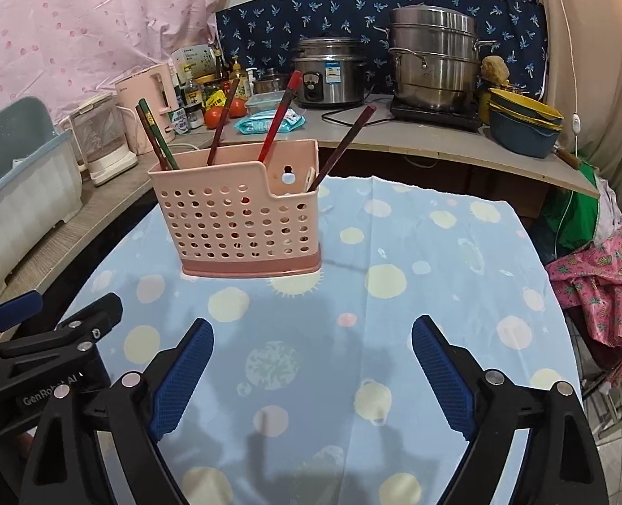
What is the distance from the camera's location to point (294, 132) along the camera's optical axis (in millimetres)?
688

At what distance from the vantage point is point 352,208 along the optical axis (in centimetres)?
43.4

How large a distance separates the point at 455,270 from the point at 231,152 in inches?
12.23

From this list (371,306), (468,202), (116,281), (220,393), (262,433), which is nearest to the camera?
(262,433)

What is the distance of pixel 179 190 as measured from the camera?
0.870 feet

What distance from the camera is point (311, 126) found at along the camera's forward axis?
2.356 feet

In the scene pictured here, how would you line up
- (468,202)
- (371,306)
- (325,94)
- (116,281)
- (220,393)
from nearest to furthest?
(220,393) < (371,306) < (116,281) < (468,202) < (325,94)

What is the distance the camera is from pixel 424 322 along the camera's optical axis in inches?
3.74

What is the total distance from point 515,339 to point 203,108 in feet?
3.530

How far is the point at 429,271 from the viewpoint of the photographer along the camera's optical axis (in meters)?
0.324

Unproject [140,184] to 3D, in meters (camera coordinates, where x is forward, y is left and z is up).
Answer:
(0.493, 0.358, 0.142)

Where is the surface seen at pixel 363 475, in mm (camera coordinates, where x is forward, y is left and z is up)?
(165, -41, -177)

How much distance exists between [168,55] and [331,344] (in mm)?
1253

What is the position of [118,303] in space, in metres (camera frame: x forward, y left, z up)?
(0.135, 0.115, -0.031)

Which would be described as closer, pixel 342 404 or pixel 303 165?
pixel 342 404

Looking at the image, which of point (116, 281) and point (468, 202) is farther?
point (468, 202)

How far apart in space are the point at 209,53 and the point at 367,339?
1380mm

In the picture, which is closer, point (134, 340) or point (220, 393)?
point (220, 393)

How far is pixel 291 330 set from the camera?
0.908 ft

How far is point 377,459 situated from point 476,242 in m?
0.320

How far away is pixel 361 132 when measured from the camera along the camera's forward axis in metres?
0.653

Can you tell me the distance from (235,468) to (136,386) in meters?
0.181

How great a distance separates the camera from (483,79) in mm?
668
